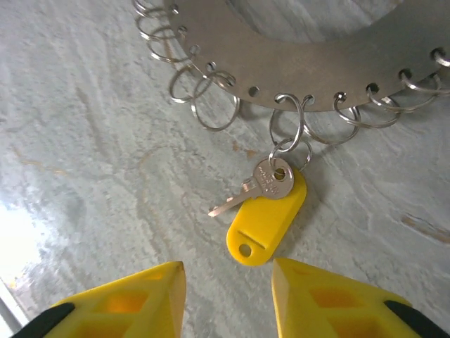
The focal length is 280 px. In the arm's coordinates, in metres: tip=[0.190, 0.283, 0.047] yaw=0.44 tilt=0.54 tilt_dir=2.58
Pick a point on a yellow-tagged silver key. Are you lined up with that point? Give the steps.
Yellow-tagged silver key: at (264, 210)
Spot straight below the gripper: (249, 249)
Offset right in the image ≈ 0.007 m
Offset up in the image ≈ 0.018 m
Image right, in the arm's axes = (cos(yaw), sin(yaw)) = (cos(0.44), sin(0.44)) = (0.905, 0.426)
Image up, in the arm's axes = (-sin(yaw), cos(yaw)) = (-0.426, 0.905)
Move = offset right × image right + offset up × image up = 0.007 × (0.905, 0.426) + 0.018 × (-0.426, 0.905) = (-0.001, 0.019) m
New position = tip + move = (0.190, 0.283) + (-0.001, 0.019) = (0.189, 0.302) m
Distance to move = √((-0.001)² + 0.019²) = 0.019 m
Lined up (within 0.02 m)? 0.019 < 0.02, so yes
